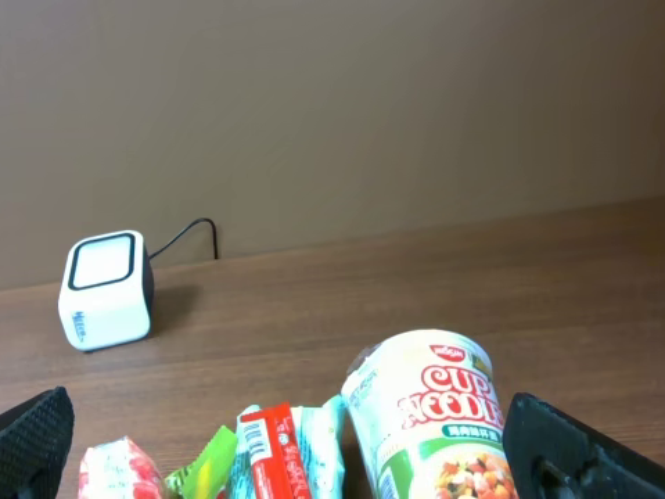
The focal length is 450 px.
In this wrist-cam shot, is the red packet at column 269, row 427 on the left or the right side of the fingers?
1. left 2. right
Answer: 1
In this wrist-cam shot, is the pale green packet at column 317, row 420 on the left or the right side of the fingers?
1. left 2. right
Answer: 2
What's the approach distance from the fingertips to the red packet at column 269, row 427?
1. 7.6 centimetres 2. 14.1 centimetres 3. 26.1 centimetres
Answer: 2
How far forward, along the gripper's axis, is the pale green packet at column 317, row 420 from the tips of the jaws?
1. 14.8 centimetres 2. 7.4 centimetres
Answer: 1
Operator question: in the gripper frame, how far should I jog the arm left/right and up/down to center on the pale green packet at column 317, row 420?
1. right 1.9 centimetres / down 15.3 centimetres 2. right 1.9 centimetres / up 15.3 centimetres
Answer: 1
